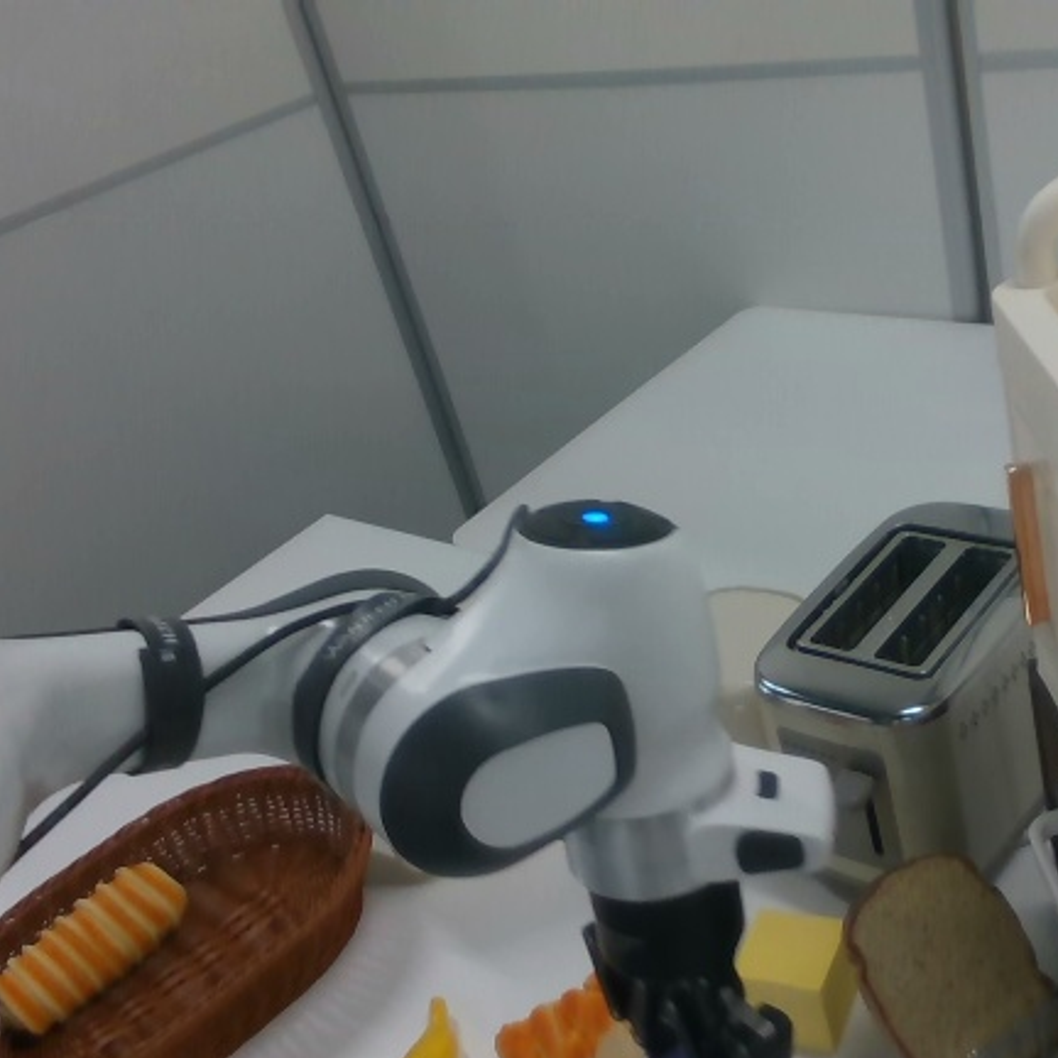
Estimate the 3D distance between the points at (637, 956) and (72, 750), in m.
0.27
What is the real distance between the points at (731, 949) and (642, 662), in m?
0.17
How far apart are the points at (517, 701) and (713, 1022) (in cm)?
22.7
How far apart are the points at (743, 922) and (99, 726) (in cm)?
31.4
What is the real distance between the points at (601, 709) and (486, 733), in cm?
5.1
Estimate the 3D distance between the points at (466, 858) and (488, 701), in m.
0.07
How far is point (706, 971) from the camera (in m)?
0.71
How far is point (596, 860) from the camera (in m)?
0.68
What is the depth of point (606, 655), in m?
0.62
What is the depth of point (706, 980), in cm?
71.6
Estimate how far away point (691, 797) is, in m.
0.67
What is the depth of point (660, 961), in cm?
70.6
